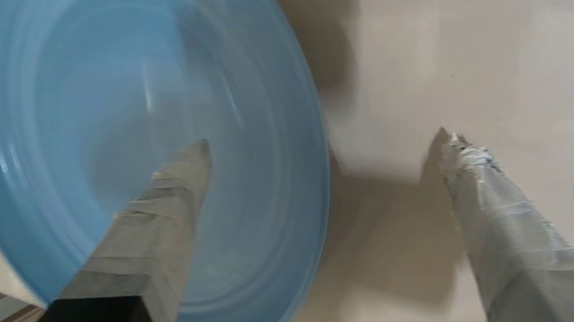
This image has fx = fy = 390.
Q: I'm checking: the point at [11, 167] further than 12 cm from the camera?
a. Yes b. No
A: a
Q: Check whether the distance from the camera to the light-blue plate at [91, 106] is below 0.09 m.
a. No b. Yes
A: a
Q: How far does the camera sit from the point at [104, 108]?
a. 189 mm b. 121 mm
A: a
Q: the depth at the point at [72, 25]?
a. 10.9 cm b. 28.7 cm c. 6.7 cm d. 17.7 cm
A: d
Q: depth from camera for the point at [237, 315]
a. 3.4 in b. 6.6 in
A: b
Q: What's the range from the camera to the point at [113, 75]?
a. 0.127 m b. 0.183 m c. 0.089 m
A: b
